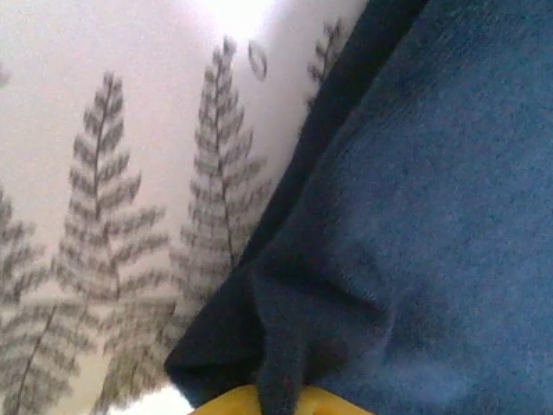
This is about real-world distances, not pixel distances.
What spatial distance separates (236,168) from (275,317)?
25 mm

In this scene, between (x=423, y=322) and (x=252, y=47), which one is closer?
(x=252, y=47)

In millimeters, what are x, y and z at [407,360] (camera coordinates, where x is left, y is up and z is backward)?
(-26, -30, -107)

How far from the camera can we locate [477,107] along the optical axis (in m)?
0.093

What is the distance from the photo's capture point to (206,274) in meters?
0.092

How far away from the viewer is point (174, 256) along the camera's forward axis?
0.289 ft

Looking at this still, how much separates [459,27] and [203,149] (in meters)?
0.045

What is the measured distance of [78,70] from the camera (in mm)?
72

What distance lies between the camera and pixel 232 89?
0.083m

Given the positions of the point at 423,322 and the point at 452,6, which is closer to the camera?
the point at 452,6

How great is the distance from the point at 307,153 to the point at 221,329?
1.30 inches

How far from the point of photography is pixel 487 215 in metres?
0.103

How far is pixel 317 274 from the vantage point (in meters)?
0.089

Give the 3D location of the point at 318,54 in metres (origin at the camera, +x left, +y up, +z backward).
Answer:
(-0.007, 0.025, -0.088)

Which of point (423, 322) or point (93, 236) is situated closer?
point (93, 236)

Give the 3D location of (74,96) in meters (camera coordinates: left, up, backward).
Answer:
(0.027, 0.015, -0.073)

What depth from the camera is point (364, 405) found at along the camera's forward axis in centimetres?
10.7

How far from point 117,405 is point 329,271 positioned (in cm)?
4.4

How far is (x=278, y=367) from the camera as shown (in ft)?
0.270
